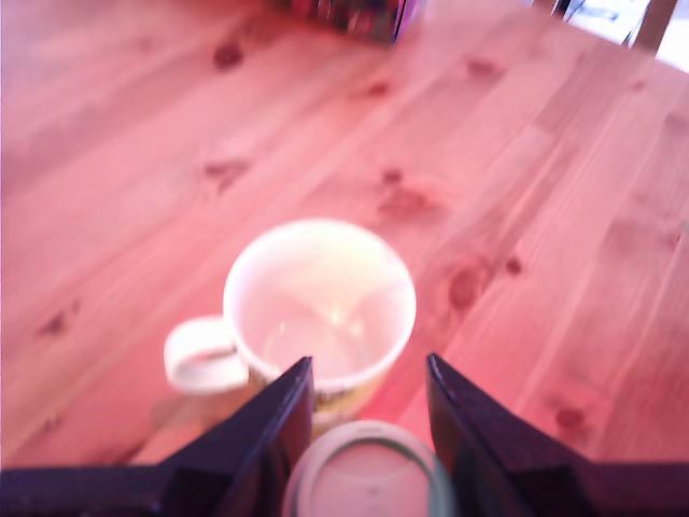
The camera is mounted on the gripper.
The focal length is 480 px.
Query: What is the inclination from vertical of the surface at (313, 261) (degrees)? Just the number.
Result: 7
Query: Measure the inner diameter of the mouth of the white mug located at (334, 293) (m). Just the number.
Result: 0.074
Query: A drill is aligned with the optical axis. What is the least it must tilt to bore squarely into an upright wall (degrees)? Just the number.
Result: 54
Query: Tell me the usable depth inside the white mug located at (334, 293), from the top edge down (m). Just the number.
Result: 0.075
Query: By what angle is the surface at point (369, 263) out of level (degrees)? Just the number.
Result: 79
